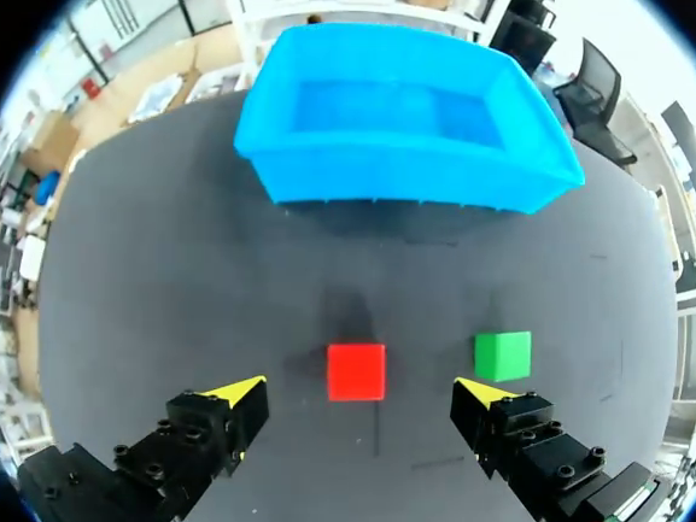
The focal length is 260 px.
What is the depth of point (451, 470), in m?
0.15
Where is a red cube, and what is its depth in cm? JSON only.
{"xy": [356, 369], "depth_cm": 12.9}
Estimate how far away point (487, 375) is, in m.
0.14
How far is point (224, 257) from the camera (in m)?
0.16
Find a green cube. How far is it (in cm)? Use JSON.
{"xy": [503, 355], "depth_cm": 13.6}
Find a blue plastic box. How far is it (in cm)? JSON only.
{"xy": [404, 121], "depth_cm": 19.2}
